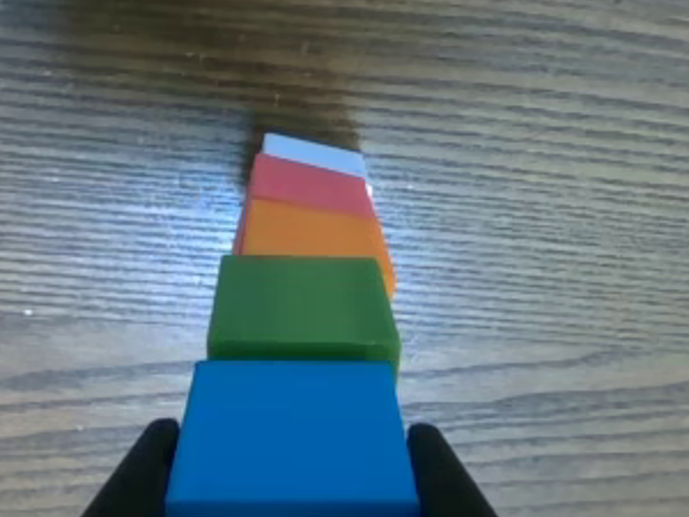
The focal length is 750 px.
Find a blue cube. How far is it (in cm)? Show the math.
Location: (295, 502)
Opposite edges: (166, 500), (416, 500)
Apparent size = 416 - 166 = 250 px
True size ≈ 2.6 cm
Depth = focal length × true size / apparent size = 750 × 2.6 / 250 = 7.8 cm
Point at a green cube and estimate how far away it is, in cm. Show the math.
Location: (304, 309)
Opposite edges: (214, 303), (390, 316)
Apparent size = √((390 - 214)² + (316 - 303)²) = 176 px
True size ≈ 2.5 cm
Depth = focal length × true size / apparent size = 750 × 2.5 / 176 = 10.7 cm
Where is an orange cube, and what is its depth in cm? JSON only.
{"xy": [288, 228], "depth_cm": 14.3}
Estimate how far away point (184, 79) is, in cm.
18.8
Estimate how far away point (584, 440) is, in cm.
23.3
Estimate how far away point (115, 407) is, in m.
0.225
